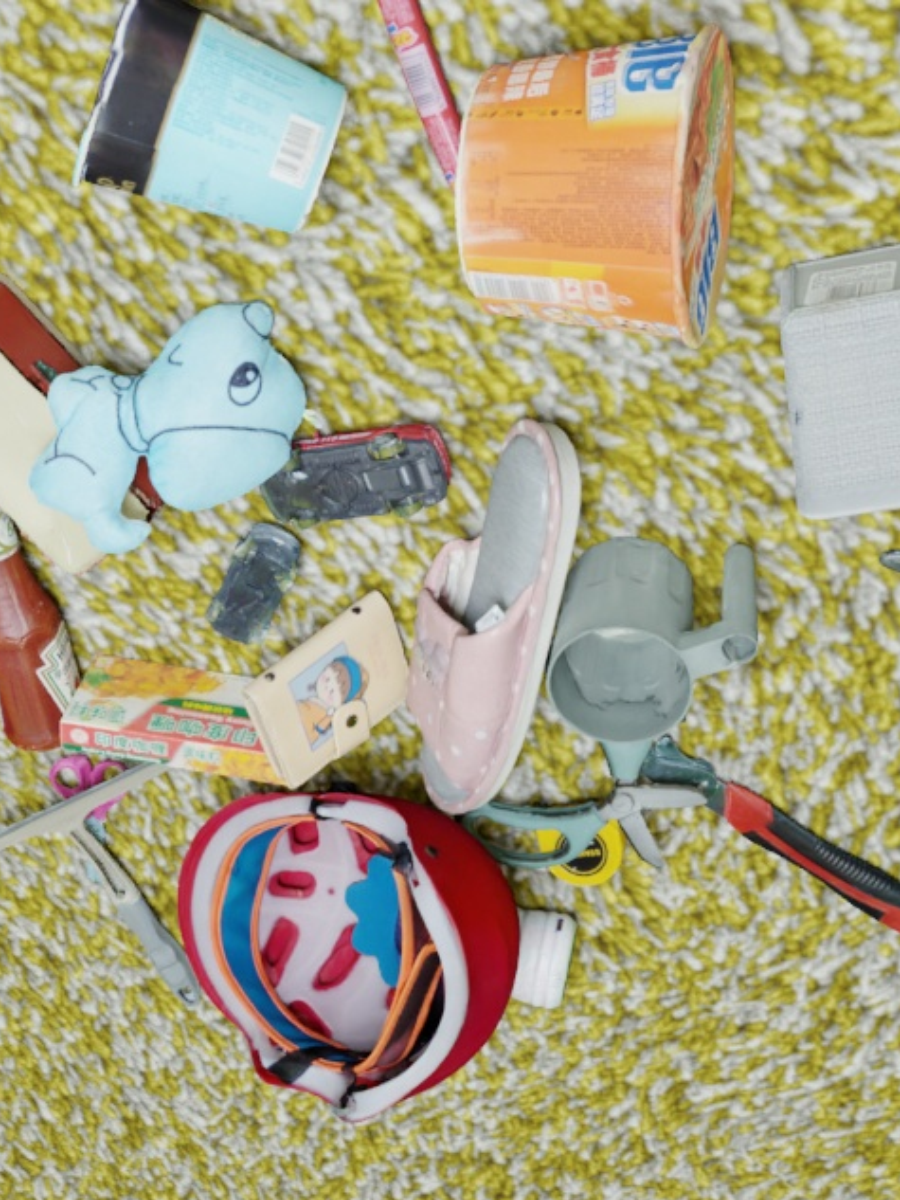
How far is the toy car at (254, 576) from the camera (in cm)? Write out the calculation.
Endpoints: (283, 527), (227, 638)
Real size ≈ 7.9 cm
Size in the image = √((283 − 227)² + (638 − 527)²) = 124 px
Focal length ≈ 1740 px
Distance from the camera = focal length × real size / size in the image = 1740 × 7.9 / 124 = 110.9 cm
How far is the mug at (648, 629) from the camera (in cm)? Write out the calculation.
Endpoints: (552, 643), (759, 643)
Real size ≈ 12.1 cm
Size in the image = 759 − 552 = 207 px
Distance from the camera = focal length × real size / size in the image = 1740 × 12.1 / 207 = 101.7 cm
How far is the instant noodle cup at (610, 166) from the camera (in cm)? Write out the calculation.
Endpoints: (691, 34), (691, 344)
Real size ≈ 15.2 cm
Size in the image = 344 − 34 = 310 px
Distance from the camera = focal length × real size / size in the image = 1740 × 15.2 / 310 = 85.3 cm
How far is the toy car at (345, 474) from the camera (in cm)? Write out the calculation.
Endpoints: (261, 490), (451, 462)
Real size ≈ 11.4 cm
Size in the image = √((451 − 261)² + (490 − 462)²) = 192 px
Distance from the camera = focal length × real size / size in the image = 1740 × 11.4 / 192 = 103.3 cm
